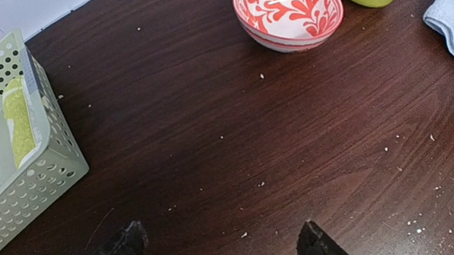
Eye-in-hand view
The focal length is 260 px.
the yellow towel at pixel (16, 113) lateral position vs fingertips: 21.8 centimetres left
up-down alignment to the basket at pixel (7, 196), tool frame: 5.5 centimetres down
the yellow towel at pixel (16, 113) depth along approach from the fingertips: 12.9 centimetres
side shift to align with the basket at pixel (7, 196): 18.6 centimetres left
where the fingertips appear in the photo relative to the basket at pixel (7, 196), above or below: below
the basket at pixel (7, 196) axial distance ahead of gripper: 5.1 centimetres
